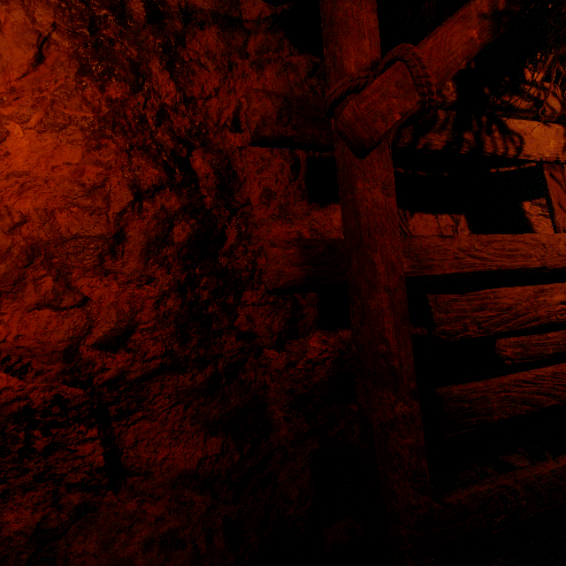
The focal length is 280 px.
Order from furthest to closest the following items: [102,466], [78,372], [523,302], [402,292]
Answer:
[523,302]
[102,466]
[78,372]
[402,292]

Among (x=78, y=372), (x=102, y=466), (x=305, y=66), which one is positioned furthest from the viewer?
(x=305, y=66)

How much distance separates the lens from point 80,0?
155 centimetres

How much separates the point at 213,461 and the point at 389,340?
1.15 meters

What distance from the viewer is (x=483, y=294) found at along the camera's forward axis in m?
1.57

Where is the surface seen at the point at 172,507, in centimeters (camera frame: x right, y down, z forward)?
(-58, 117, 148)

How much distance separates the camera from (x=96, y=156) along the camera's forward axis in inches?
58.0

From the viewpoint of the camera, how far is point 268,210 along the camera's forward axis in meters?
1.72

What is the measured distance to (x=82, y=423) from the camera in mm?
1373

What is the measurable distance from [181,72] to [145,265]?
1.15 m

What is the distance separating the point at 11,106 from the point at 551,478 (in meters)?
3.49

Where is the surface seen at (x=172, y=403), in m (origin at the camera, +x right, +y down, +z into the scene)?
(-0.58, 0.64, 1.50)

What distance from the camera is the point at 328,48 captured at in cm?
135

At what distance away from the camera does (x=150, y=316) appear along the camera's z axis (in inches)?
58.1

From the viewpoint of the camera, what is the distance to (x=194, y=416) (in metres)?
1.54

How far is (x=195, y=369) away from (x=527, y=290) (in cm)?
197

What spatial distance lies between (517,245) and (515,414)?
0.95 metres

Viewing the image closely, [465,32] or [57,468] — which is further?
[57,468]

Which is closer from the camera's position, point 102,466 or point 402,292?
point 402,292

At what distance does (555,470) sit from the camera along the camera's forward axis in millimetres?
1595

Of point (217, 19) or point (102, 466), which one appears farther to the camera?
point (217, 19)

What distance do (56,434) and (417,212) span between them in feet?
8.22

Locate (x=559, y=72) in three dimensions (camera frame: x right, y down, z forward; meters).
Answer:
(1.94, -1.47, 1.98)
